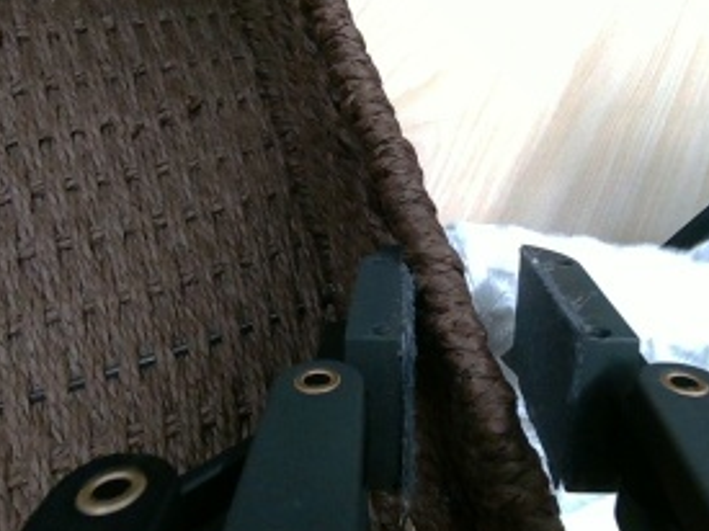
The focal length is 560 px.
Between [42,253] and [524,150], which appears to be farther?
[524,150]

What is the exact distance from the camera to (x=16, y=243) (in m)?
0.206

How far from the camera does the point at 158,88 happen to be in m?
0.236

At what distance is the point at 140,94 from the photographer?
0.767ft

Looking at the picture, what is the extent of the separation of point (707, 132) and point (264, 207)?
0.745 feet

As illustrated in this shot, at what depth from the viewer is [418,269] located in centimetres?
10.2

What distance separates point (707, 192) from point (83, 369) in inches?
10.79

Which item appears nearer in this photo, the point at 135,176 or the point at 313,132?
the point at 313,132

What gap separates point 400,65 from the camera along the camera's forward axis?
0.907ft

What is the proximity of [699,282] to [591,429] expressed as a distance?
62 mm

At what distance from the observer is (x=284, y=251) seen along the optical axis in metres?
0.215

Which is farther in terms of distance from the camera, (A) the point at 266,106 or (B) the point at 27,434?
(A) the point at 266,106

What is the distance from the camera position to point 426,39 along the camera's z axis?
285mm

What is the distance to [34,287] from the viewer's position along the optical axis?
20.1 cm

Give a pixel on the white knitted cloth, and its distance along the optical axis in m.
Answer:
[699, 295], 0.114 m

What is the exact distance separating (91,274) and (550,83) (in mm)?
226

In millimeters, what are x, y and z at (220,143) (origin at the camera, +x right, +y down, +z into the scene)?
(-52, -49, 229)

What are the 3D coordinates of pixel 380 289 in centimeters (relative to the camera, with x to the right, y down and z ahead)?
(0.4, 0.4, 9.0)
